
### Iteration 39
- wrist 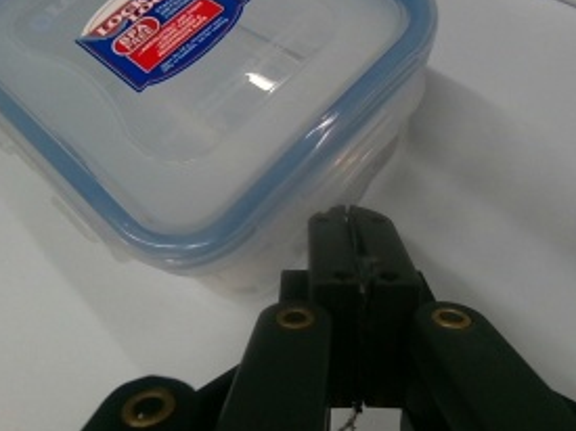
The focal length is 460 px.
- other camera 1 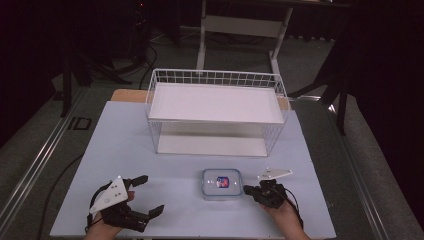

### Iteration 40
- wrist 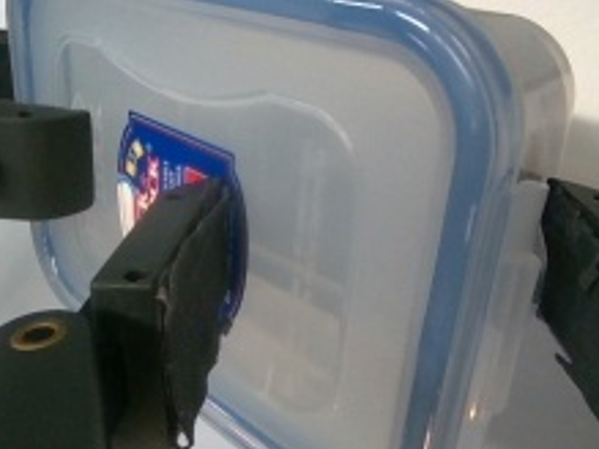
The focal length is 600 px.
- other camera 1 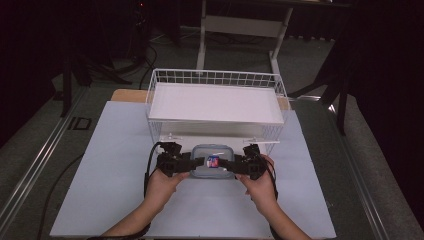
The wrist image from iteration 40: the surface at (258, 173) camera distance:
0.095 m
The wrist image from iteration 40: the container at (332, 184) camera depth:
0.086 m
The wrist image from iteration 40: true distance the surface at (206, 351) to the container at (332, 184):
0.030 m
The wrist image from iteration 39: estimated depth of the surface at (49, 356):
0.138 m
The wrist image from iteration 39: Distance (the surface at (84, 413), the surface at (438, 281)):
0.106 m
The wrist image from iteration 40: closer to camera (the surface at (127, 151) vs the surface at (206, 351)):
the surface at (206, 351)
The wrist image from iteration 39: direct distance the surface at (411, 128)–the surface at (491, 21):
0.054 m
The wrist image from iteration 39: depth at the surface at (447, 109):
0.149 m
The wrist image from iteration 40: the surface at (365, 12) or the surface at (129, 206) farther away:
the surface at (129, 206)
